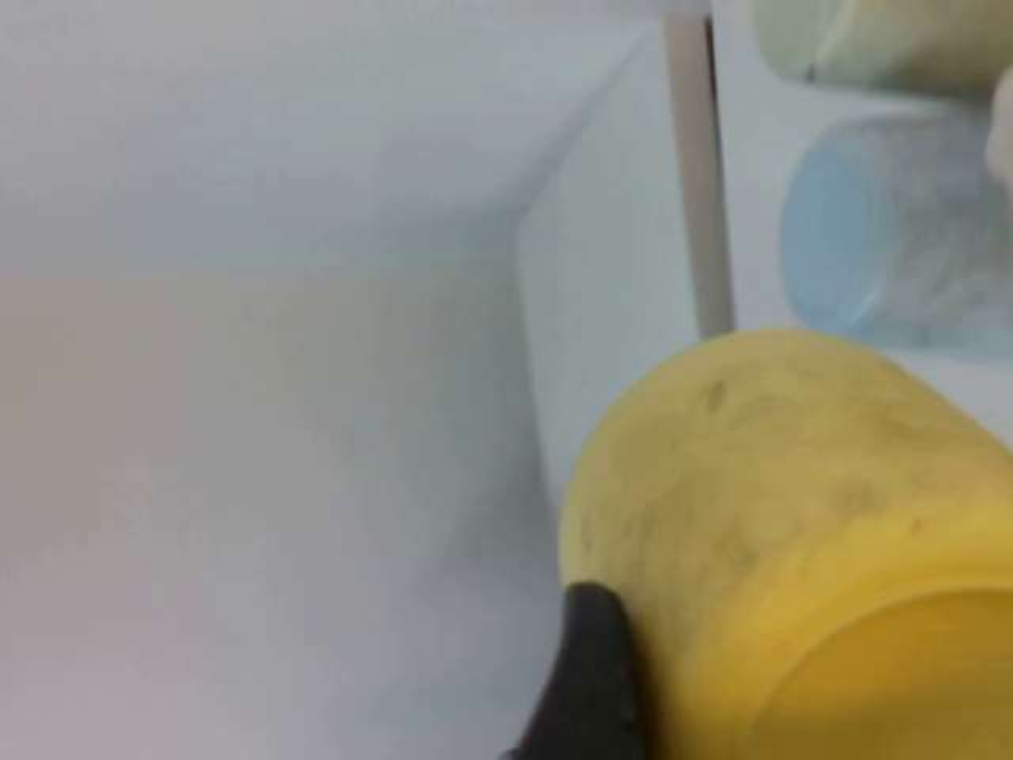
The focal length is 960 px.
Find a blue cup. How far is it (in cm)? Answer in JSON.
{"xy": [896, 228], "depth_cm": 23.0}
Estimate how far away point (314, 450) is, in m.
1.174
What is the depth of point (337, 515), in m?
1.174
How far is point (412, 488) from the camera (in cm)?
120.7
